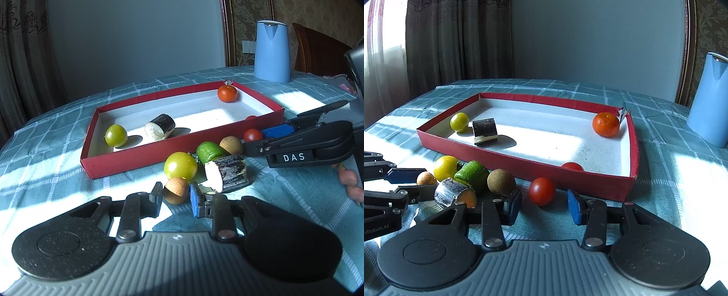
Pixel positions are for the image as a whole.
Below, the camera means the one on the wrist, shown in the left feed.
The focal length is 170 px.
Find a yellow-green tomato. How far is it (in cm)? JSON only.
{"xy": [180, 165], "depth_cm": 16.9}
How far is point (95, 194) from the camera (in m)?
0.176
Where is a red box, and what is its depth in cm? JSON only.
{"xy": [127, 163], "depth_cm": 19.7}
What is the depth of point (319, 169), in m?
0.153
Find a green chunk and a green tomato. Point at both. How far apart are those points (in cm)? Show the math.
Green chunk: at (209, 150), depth ≈ 18.0 cm
Green tomato: at (115, 135), depth ≈ 23.3 cm
Offset across the image ≈ 12.6 cm
Depth offset = 23.3 − 18.0 = 5.3 cm
Total distance = √(offset across the image² + depth offset²) = √(12.6² + 5.3²) = 13.7 cm
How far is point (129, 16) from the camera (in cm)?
84.9
